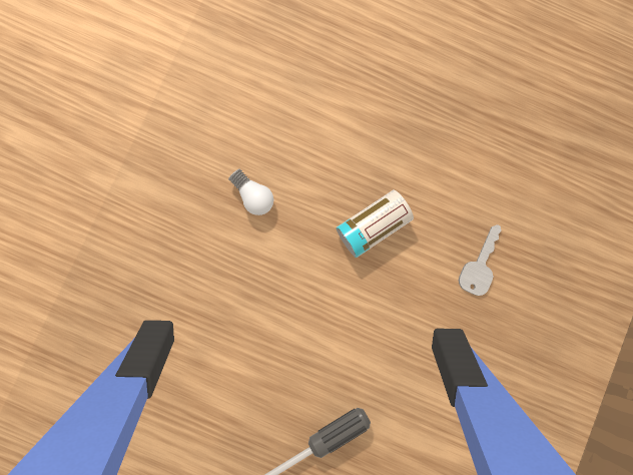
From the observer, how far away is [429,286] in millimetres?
426

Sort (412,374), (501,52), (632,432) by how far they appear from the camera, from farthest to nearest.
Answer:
(632,432)
(501,52)
(412,374)

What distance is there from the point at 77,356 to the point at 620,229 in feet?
1.344

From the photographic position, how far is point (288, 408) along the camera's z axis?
0.412 meters

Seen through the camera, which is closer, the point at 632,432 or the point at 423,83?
the point at 423,83

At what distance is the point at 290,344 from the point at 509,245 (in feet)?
0.584

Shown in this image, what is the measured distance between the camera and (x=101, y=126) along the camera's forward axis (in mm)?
424

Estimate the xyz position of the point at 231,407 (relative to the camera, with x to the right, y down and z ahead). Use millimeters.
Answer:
(-60, 120, 410)

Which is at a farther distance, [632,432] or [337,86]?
[632,432]

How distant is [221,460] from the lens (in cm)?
40.7

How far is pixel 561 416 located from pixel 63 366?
14.12 inches

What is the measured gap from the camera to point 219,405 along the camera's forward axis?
41.0 cm

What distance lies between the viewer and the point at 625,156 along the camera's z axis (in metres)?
0.445

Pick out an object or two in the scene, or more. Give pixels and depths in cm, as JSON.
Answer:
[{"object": "battery", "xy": [375, 222], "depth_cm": 40.2}, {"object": "key", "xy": [479, 268], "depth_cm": 42.7}, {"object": "screwdriver", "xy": [319, 445], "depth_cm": 39.5}, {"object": "bulb", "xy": [252, 193], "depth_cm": 40.4}]

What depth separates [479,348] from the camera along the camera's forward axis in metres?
0.424

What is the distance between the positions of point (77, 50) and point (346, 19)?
0.669ft

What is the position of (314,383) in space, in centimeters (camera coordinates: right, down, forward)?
(-0.1, 10.4, 41.5)

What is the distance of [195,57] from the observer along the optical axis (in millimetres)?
433
